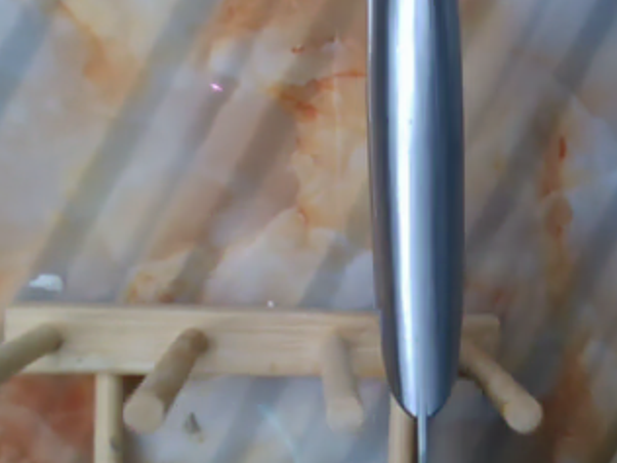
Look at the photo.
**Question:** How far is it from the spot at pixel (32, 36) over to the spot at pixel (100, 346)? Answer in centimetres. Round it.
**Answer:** 9 cm

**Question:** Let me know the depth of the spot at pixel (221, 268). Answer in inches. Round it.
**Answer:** 10 in

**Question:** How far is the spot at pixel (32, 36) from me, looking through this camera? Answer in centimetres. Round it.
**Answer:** 27 cm

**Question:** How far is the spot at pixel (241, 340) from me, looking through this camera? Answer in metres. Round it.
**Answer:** 0.25 m

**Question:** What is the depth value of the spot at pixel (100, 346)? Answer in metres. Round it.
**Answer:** 0.25 m

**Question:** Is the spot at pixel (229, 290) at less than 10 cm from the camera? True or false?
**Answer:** False

